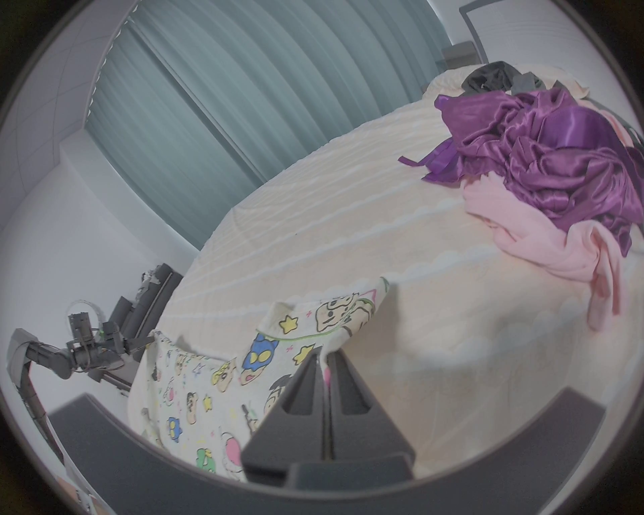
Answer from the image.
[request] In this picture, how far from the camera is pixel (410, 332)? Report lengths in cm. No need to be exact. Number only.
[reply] 11
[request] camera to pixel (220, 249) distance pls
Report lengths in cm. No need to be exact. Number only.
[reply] 60
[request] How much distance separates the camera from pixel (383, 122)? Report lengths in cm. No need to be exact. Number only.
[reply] 56
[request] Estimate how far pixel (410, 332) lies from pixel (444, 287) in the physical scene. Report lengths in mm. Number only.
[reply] 46
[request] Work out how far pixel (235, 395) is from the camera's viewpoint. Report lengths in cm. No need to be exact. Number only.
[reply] 14
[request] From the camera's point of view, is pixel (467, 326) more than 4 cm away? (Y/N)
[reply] Y
